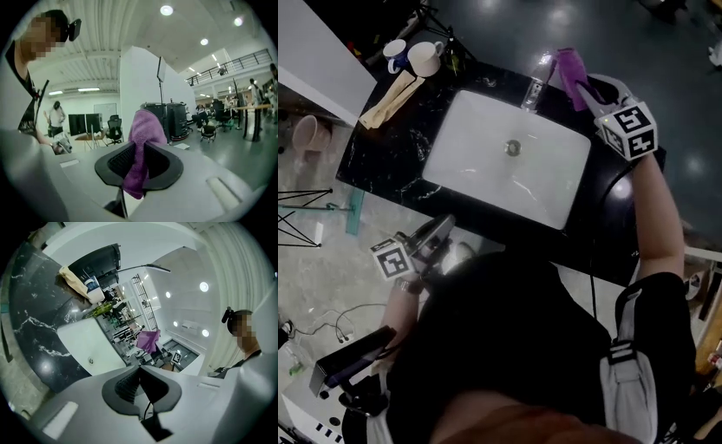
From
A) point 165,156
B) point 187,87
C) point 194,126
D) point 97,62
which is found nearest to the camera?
point 165,156

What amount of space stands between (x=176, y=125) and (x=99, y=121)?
2.026 meters

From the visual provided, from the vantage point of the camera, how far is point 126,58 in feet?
3.497

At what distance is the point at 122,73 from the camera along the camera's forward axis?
1.038 metres

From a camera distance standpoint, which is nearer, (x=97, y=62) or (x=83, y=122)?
(x=83, y=122)

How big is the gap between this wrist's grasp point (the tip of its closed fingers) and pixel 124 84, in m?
1.073

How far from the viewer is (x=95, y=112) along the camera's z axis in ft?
9.938

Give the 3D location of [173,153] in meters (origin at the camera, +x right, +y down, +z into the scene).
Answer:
(0.041, 0.052, 0.066)

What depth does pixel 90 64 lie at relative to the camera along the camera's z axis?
170.7cm

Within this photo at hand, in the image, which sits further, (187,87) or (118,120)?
(187,87)

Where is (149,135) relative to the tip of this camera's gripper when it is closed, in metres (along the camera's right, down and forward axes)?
(0.023, -0.008, 0.004)

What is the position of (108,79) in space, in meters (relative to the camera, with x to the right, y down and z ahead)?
(-1.515, -1.541, 2.951)

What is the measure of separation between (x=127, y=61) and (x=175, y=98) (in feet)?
6.745

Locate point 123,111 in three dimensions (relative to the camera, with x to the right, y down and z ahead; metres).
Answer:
(-0.255, 0.025, 0.998)

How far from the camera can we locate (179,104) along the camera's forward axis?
1675mm

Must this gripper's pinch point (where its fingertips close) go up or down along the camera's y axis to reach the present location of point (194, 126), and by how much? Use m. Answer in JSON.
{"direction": "down", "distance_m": 0.690}

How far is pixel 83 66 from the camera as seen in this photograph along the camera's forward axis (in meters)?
1.730

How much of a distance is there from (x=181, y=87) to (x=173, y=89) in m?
0.778

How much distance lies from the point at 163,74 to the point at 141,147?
130.8 cm

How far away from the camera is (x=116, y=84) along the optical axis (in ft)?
11.039

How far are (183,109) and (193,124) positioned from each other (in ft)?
6.027

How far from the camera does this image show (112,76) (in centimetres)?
279.5

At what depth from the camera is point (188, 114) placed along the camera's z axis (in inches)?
77.14

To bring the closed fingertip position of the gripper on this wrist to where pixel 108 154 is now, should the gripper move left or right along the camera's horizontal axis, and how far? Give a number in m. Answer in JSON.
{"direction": "left", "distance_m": 0.030}

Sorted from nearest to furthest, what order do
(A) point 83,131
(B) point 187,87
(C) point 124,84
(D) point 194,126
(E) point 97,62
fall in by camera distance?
1. (C) point 124,84
2. (A) point 83,131
3. (E) point 97,62
4. (D) point 194,126
5. (B) point 187,87

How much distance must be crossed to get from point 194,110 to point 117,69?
413.4 cm

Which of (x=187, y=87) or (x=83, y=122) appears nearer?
(x=83, y=122)
